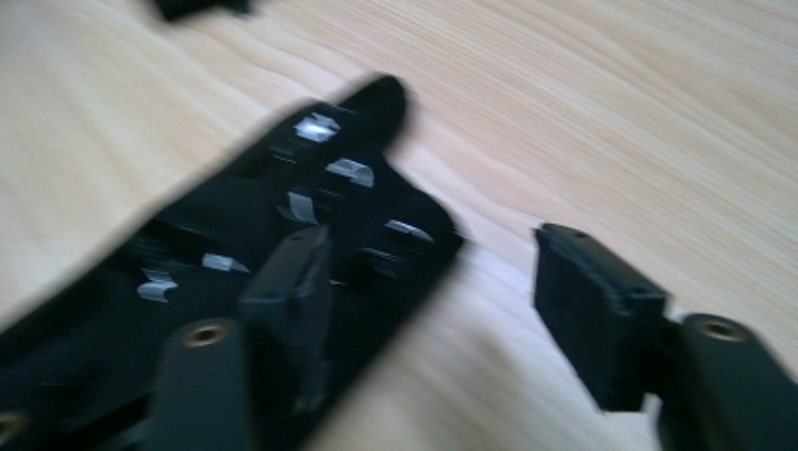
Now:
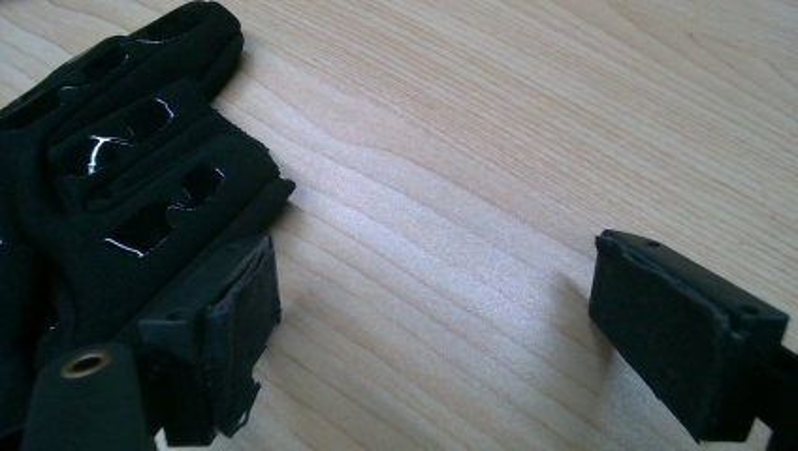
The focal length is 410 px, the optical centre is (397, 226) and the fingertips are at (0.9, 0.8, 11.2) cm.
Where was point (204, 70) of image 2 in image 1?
[388, 135]
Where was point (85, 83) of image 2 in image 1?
[306, 145]
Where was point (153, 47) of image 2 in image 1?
[352, 116]
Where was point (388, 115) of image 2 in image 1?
[538, 185]
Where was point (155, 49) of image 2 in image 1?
[353, 117]
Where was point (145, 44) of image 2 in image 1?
[347, 112]
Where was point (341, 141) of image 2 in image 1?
[499, 205]
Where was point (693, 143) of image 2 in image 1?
out of view
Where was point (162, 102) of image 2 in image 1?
[361, 163]
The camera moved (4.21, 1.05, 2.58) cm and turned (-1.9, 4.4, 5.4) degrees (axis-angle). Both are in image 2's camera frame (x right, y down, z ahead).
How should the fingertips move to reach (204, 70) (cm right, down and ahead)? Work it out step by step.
Same point in image 1: (388, 135)
Lens distortion: small
Without the rotation = (388, 135) rotated by (1.9, -4.4, -5.4) degrees = (347, 123)
Shift in x = 347 − 204 = 143 px
Pixels from centre = 347 − 397 = -50 px
Depth = (focal length × move right − pixels from centre × move ahead) ÷ shift = (410 × 4.21 − (-50) × 2.58) ÷ 143 = (1726.1 − (-129)) ÷ 143 = 1855.1 ÷ 143 = 13.0 cm
Right of the camera = (x − centre x) × depth ÷ focal length = (204 − 397) × 13.0 ÷ 410 = -6.1 cm
Down from the camera = (y − centre y) × depth ÷ focal length = (70 − 226) × 13.0 ÷ 410 = -4.9 cm
From the fingertips = (right, down, depth) − fingertips = (-6.1, -4.9, 13.0) − (0.9, 0.8, 11.2) = (-7.0, -5.7, 1.8) cm
Between the fingers? no
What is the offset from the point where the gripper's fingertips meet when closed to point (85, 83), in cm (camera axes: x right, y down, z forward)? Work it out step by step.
Same point in image 1: (306, 145)
Lens distortion: small
Without the rotation = (306, 145) rotated by (1.9, -4.4, -5.4) degrees = (263, 140)
Shift in x = 263 − 85 = 178 px
Pixels from centre = 263 − 397 = -134 px
Depth = (focal length × move right − pixels from centre × move ahead) ÷ shift = (410 × 4.21 − (-134) × 2.58) ÷ 178 = (1726.1 − (-345.72)) ÷ 178 = 2071.82 ÷ 178 = 11.6 cm
Right of the camera = (x − centre x) × depth ÷ focal length = (85 − 397) × 11.6 ÷ 410 = -8.8 cm
Down from the camera = (y − centre y) × depth ÷ focal length = (83 − 226) × 11.6 ÷ 410 = -4.0 cm
From the fingertips = (right, down, depth) − fingertips = (-8.8, -4.0, 11.6) − (0.9, 0.8, 11.2) = (-9.7, -4.8, 0.4) cm
Between the fingers? no
